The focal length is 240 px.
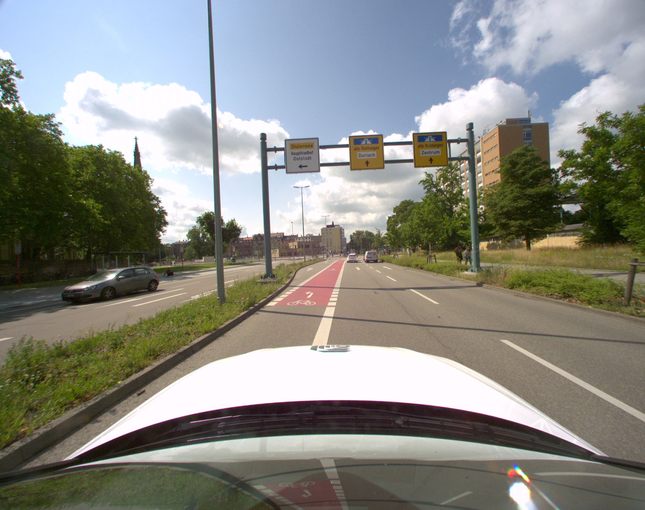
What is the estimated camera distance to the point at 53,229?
20016mm

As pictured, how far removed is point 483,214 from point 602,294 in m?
40.1

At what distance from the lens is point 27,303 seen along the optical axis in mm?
12200

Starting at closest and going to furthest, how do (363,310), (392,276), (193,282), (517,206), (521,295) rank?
(363,310)
(521,295)
(392,276)
(193,282)
(517,206)

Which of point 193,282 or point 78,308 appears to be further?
point 193,282

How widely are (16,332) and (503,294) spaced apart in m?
13.8

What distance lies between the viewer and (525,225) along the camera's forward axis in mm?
23196

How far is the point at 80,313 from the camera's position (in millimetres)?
8176

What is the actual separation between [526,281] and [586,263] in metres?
7.89

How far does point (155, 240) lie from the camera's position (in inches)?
1959

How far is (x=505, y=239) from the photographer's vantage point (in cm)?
2659

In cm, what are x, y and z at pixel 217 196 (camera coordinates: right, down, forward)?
(-326, -168, 720)

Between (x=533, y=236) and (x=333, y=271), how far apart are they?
19.7 meters

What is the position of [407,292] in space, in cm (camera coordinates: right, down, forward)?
(298, 143, 896)

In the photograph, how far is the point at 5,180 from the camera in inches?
577

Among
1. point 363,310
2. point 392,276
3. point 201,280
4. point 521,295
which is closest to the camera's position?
point 363,310

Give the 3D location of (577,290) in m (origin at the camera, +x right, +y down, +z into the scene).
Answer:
(6.63, 0.98, 6.37)

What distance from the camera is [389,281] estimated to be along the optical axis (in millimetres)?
12918

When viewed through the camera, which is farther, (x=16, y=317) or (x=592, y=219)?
(x=592, y=219)

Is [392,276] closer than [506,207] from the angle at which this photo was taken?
Yes

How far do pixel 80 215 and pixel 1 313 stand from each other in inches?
576

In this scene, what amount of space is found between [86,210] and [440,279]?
28.5 meters

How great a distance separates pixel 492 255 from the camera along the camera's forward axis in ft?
82.3
